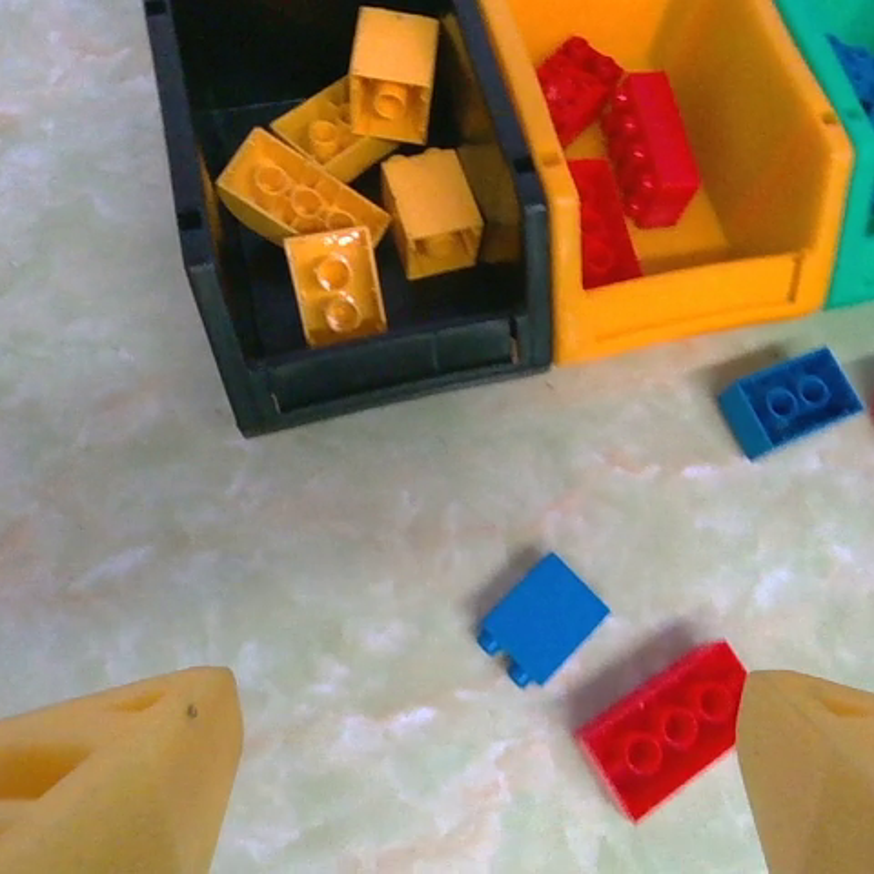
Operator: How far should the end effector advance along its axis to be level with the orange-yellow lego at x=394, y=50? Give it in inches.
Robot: 10 in
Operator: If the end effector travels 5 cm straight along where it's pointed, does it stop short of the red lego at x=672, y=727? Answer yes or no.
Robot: yes
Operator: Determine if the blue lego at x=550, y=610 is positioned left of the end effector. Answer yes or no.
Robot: no
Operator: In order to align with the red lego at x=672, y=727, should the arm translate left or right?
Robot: right
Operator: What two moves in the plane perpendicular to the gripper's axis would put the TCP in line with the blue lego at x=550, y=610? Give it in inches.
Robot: 1 in right; 4 in down
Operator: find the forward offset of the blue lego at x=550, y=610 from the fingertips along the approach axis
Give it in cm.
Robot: 13 cm
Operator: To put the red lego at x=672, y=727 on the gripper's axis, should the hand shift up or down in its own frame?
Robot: down
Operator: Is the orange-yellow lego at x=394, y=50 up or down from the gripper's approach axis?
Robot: up
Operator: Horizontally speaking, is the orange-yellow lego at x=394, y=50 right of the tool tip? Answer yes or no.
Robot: no
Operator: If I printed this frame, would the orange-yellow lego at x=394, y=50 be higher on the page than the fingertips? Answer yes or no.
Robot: yes
